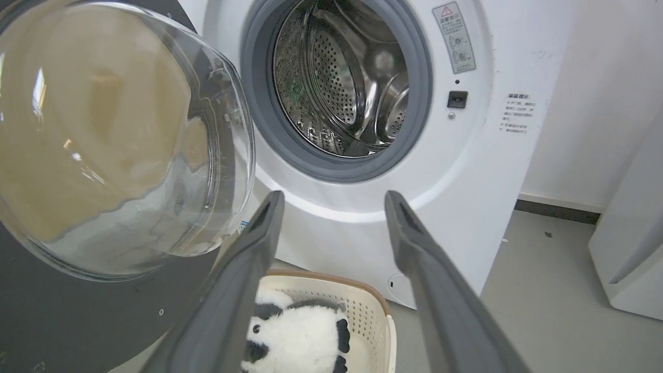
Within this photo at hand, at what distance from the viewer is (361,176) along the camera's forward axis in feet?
1.500

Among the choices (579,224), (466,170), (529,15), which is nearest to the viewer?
(529,15)

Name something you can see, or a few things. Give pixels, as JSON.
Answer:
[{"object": "door", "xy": [77, 311]}]

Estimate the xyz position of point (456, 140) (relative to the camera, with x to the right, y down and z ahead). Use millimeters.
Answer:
(174, -61, 355)

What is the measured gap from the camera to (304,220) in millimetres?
562

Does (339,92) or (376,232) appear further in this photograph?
(339,92)

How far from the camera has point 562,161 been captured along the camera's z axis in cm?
70.1

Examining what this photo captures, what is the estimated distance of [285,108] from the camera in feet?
1.909

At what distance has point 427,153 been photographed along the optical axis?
385 millimetres

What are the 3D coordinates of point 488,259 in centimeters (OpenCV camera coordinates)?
(25.5, 12.3, 41.0)

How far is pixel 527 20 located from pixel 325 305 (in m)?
0.509

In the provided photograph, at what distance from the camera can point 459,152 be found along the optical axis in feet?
1.182

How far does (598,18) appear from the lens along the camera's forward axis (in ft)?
1.745

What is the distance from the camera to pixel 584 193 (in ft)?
2.344

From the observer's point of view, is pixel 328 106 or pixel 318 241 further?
pixel 328 106

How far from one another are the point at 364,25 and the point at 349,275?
2.050 feet

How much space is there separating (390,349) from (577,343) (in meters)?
0.438

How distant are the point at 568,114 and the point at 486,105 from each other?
0.548 m
